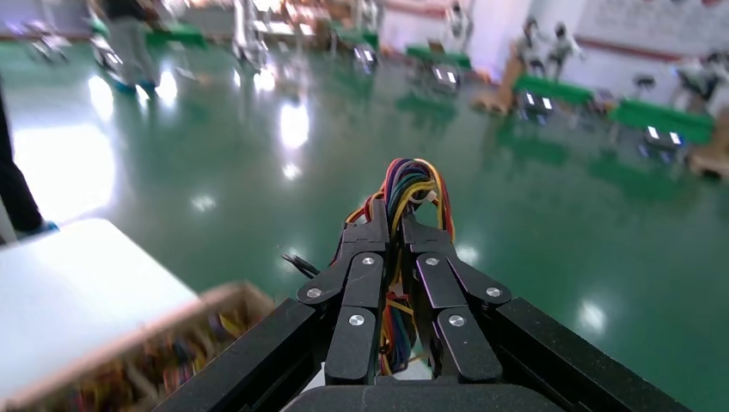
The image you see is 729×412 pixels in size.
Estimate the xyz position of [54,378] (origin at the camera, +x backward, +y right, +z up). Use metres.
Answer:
(-0.447, -0.376, -0.203)

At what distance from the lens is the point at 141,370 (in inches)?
19.49

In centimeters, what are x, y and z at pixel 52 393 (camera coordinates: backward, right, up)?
(-43.1, -36.5, -21.3)

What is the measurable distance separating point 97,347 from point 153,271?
0.227 meters

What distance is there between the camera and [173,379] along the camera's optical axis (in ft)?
1.680

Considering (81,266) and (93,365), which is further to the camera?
(81,266)

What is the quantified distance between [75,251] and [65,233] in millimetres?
93

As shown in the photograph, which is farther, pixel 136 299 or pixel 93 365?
pixel 136 299

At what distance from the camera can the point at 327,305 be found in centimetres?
10.0

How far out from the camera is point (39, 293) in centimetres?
82.0

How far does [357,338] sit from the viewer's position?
0.085m

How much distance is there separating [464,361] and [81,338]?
91.0 cm

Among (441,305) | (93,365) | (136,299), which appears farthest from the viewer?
(136,299)

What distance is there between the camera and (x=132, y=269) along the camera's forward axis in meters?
0.918

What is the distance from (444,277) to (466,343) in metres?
0.027

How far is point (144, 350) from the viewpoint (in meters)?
0.507

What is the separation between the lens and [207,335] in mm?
551
